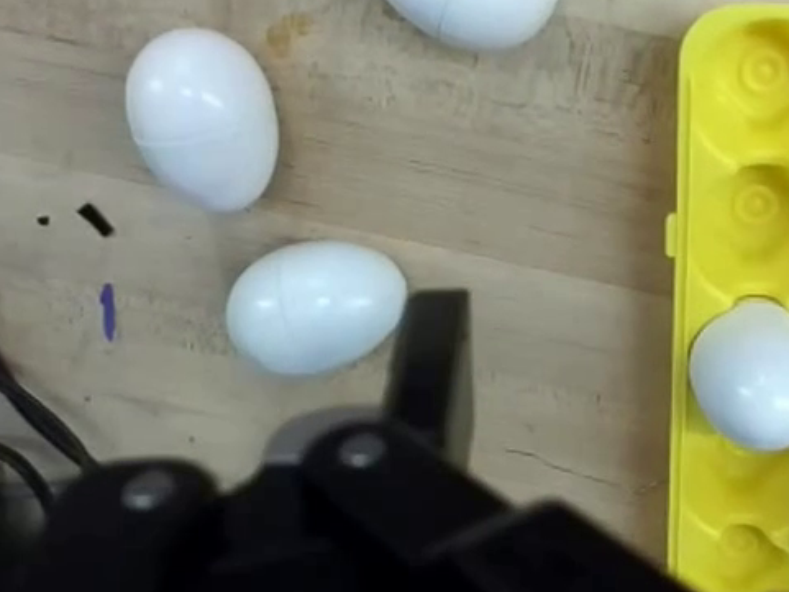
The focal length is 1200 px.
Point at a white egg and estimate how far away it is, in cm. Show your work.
Location: (314, 307)
Edges: (316, 241), (316, 373)
Size in pixels = 373 − 241 = 132 px
Physical size ≈ 4.4 cm
Depth = focal length × physical size / size in pixels = 1200 × 4.4 / 132 = 40.0 cm
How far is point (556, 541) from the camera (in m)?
0.09
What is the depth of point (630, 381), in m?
0.45
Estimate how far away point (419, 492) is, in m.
0.11
